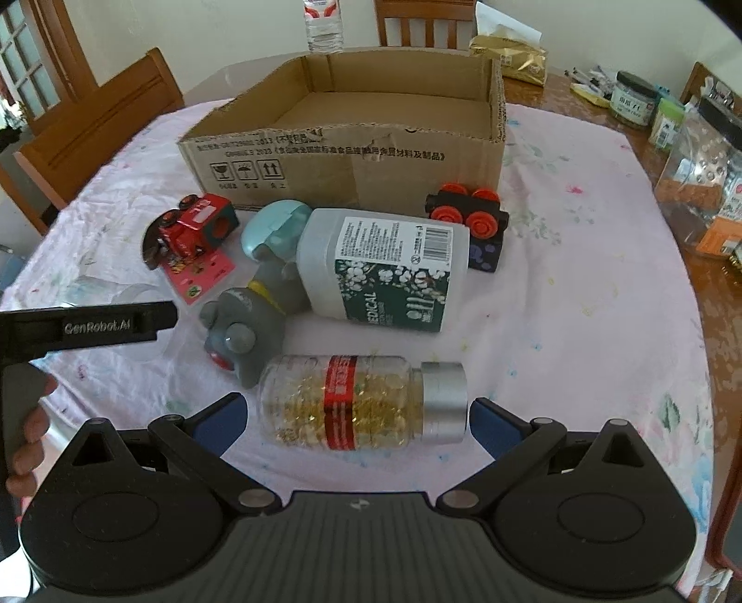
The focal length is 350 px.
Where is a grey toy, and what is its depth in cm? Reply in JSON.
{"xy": [245, 343], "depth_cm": 17.3}
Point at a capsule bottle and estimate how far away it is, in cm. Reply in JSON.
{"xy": [343, 403], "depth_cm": 14.0}
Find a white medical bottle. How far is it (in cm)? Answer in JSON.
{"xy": [384, 269], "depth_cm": 15.8}
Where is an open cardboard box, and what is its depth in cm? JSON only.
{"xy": [348, 167], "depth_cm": 21.8}
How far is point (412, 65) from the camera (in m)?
0.33
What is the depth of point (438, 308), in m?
0.17
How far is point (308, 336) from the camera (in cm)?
20.7
